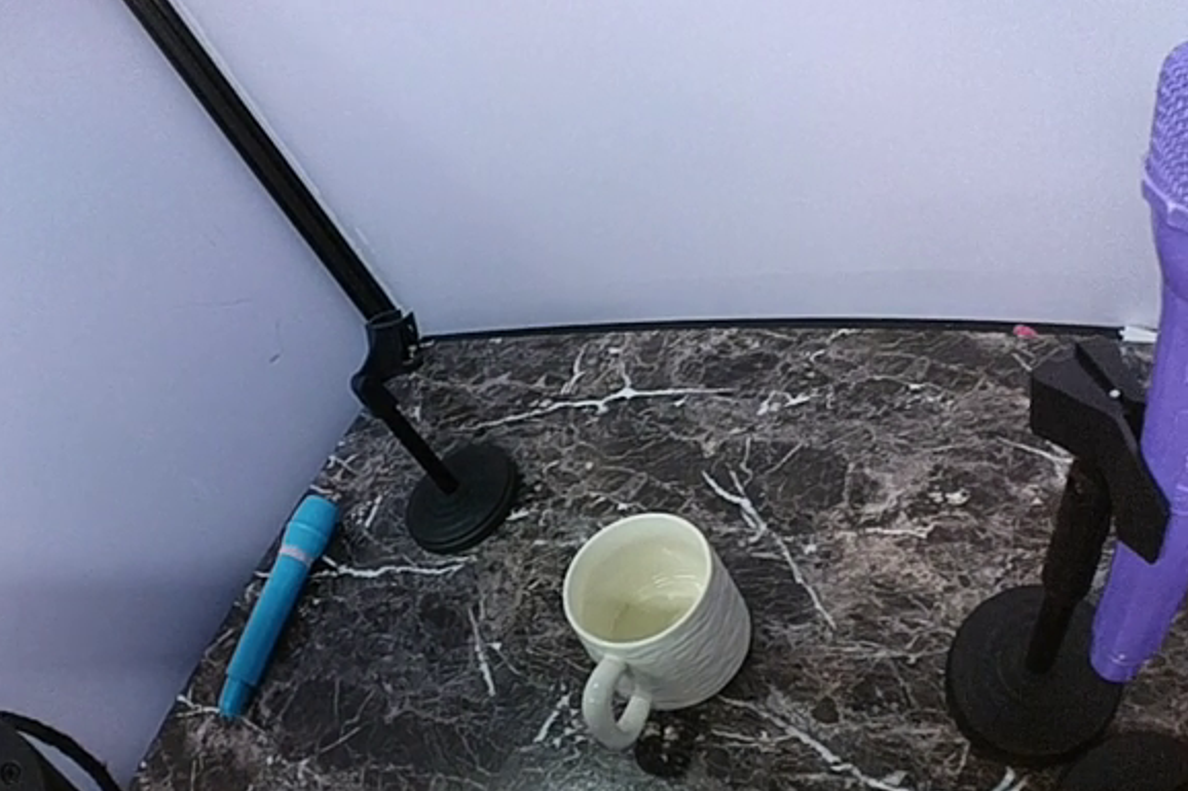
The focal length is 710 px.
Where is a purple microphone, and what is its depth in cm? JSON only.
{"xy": [1143, 594], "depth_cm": 17.1}
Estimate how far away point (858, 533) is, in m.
0.44
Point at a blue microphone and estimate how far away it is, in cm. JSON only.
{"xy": [309, 533], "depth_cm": 66.2}
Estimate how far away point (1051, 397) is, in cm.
19.0
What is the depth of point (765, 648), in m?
0.42
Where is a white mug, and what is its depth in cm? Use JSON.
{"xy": [679, 635], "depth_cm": 36.7}
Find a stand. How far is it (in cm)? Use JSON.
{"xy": [1030, 703], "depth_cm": 30.1}
